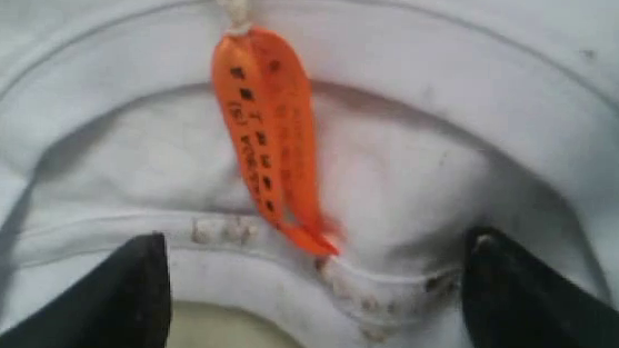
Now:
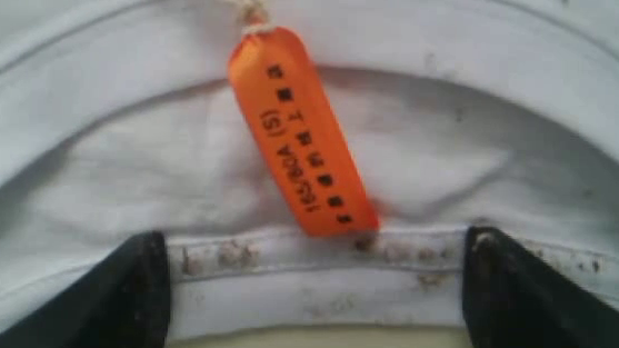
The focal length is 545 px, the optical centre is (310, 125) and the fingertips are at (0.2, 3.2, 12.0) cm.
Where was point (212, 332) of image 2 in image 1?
[215, 303]
